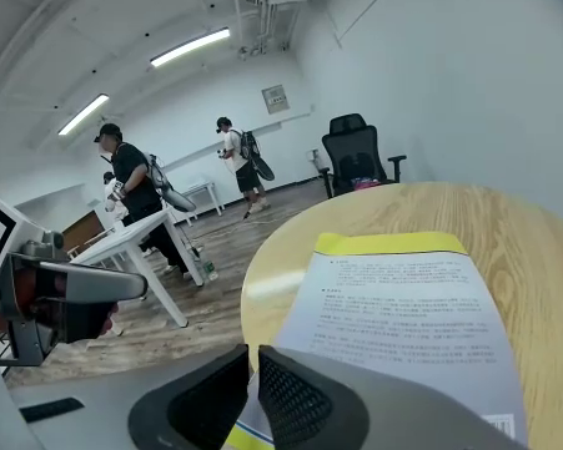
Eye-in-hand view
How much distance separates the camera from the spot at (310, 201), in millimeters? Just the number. 3084
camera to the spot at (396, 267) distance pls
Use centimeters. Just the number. 18.8
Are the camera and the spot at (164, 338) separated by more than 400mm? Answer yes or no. yes
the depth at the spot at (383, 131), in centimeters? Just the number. 217.0
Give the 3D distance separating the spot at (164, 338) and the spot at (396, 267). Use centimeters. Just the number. 150.1
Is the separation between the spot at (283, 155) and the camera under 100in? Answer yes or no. no
